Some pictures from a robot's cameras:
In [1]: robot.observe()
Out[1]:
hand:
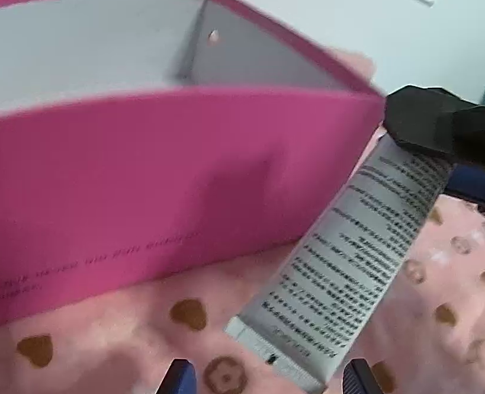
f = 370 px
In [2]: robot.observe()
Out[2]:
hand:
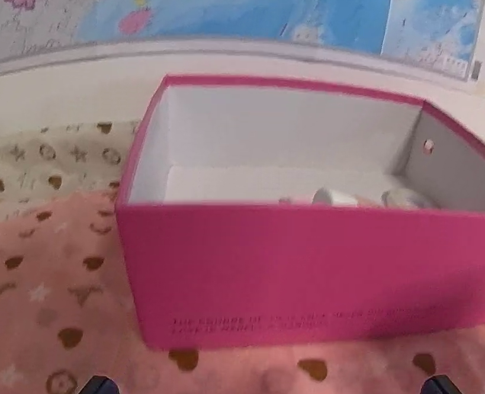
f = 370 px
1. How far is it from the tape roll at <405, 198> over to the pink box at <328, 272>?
9.0 inches
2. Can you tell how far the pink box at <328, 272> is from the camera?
7.0 inches
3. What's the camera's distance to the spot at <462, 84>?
15.4 inches
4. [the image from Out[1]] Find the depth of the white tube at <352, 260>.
4.0 inches
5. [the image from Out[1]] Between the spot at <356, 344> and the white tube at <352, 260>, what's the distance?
3.7 inches
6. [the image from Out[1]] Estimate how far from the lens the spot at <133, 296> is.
6.6 inches
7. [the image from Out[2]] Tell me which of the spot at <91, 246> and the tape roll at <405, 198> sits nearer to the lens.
the spot at <91, 246>
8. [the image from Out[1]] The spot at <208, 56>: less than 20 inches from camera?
yes
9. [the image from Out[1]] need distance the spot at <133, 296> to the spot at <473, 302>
8.8 inches
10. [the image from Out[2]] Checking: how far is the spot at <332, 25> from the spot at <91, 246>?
12.7 inches
